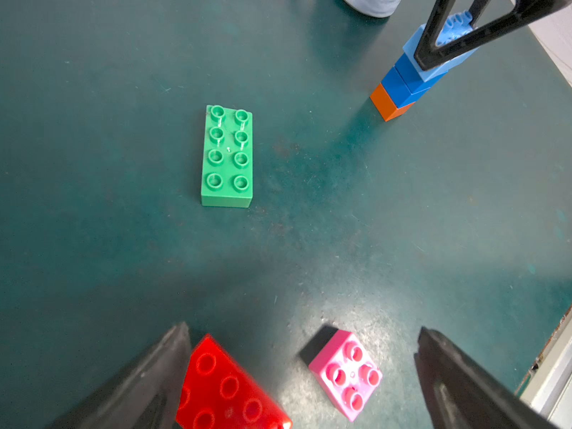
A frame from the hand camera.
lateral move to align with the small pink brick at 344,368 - 23 mm right
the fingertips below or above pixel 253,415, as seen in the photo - above
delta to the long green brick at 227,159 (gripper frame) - 50 mm left, 44 mm up and 92 mm forward
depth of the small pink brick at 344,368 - 138 mm
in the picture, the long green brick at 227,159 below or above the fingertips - above
